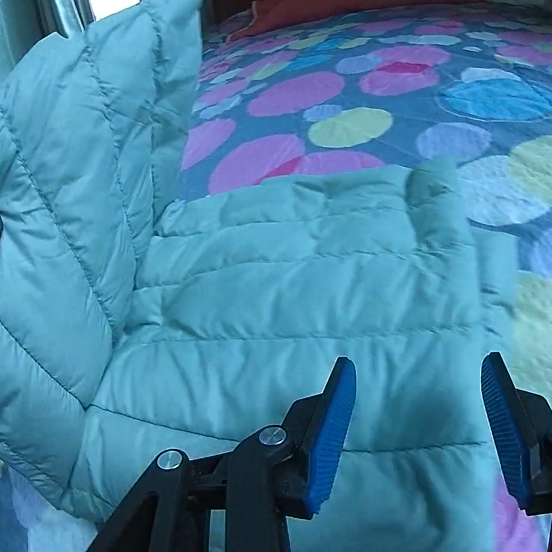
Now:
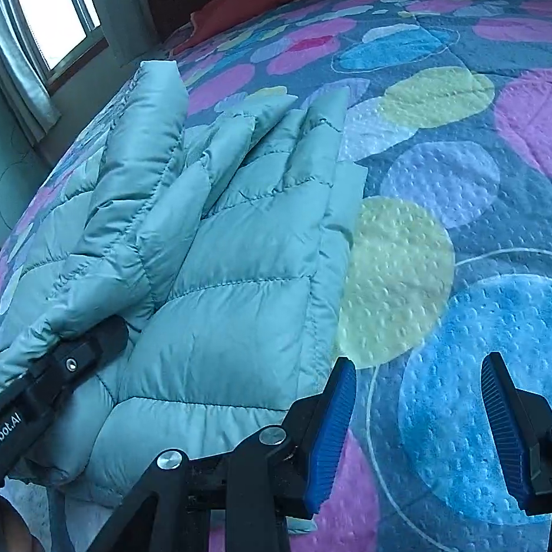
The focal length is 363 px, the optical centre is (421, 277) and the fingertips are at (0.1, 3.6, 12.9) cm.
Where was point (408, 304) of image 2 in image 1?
out of view
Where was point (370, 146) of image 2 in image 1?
[510, 214]
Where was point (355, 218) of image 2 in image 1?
[515, 294]
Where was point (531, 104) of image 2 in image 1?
out of view
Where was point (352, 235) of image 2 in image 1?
[513, 311]
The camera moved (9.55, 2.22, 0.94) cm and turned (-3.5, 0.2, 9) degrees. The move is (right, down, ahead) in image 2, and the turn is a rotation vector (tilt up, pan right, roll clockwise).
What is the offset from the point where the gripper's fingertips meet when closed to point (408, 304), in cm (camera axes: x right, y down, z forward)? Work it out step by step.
Same point in image 1: out of view, so can't triangulate
Estimated depth ~ 17.7 cm
Right of the camera = (x - centre x) * depth / focal length = (408 - 421) * 17.7 / 363 = -0.6 cm
Down from the camera = (y - centre y) * depth / focal length = (304 - 277) * 17.7 / 363 = 1.3 cm
Offset = (right, down, depth) - fingertips = (-0.6, 1.3, 17.7) - (0.1, 3.6, 12.9) = (-0.7, -2.3, 4.8) cm
Between the fingers? no
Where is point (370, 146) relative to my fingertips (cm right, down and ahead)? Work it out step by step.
Same point in image 1: (510, 214)
Lens distortion: small
Without the rotation = (510, 214) rotated by (3.5, -0.2, -9) degrees = (497, 178)
Parallax in x = 497 - 370 = 127 px
Pixels from centre = 497 - 421 = 76 px
Depth = (focal length * move right - pixels from centre * move ahead) / parallax = (363 * 9.55 - 76 * 0.94) / 127 = (3466.65 - 71.44) / 127 = 3395.21 / 127 = 26.7 cm
Right of the camera ~ -3.9 cm
Down from the camera ~ -10.2 cm
Offset = (right, down, depth) - fingertips = (-3.9, -10.2, 26.7) - (0.1, 3.6, 12.9) = (-4.0, -13.8, 13.8) cm
Between the fingers? no
